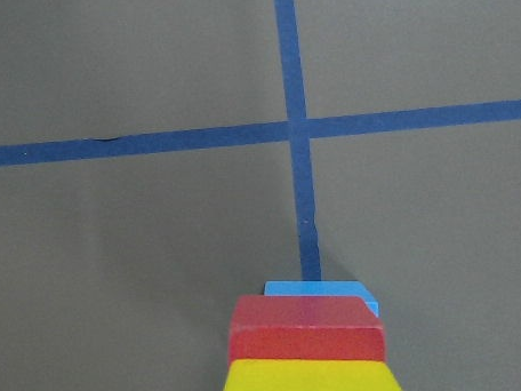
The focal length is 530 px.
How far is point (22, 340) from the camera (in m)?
0.264
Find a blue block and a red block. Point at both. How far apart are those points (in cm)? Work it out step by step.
Blue block: at (278, 286), depth ≈ 26.0 cm
Red block: at (273, 326), depth ≈ 17.1 cm
Offset across the image ≈ 0.6 cm
Depth offset = 26.0 - 17.1 = 8.9 cm
Straight-line distance = √(offset across the image² + depth offset²) = √(0.6² + 8.9²) = 8.9 cm
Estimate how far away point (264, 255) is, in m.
0.267
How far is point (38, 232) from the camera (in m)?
0.265
